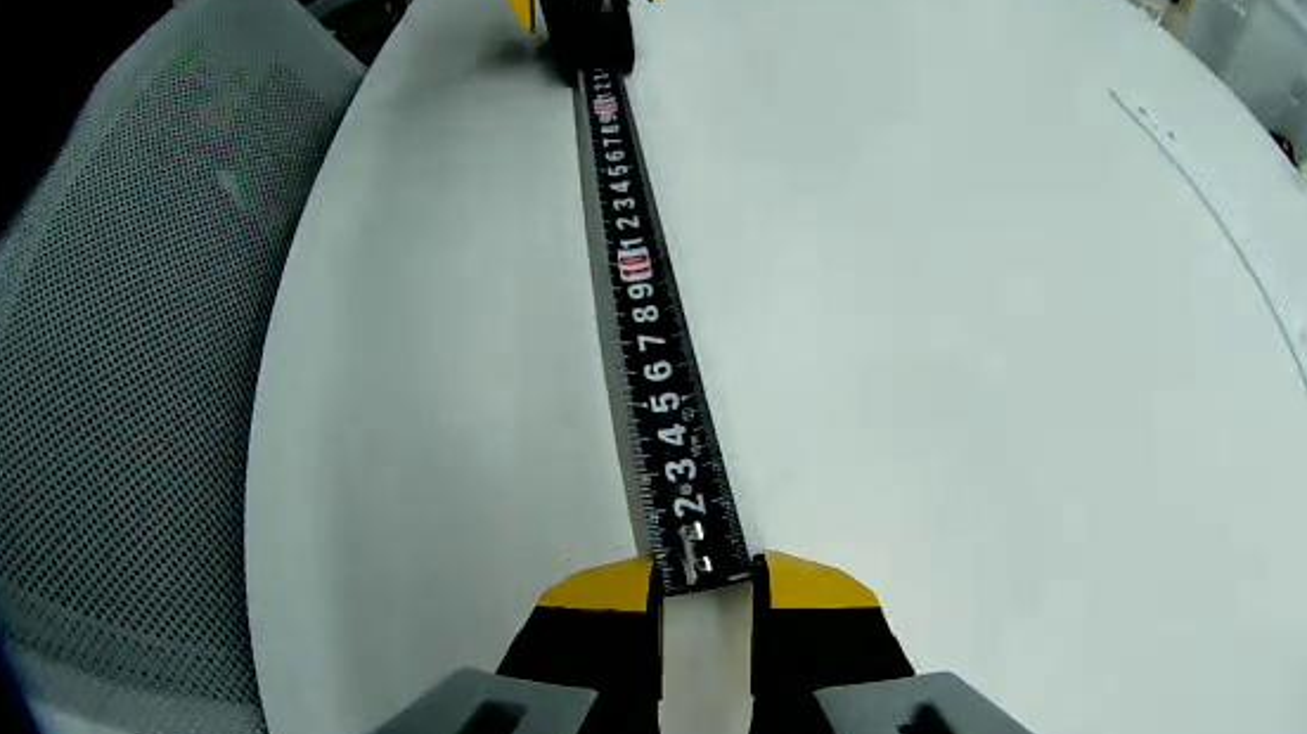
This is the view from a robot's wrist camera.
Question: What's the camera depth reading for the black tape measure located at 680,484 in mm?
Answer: 125 millimeters

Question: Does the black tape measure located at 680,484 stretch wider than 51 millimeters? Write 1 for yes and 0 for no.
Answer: 0

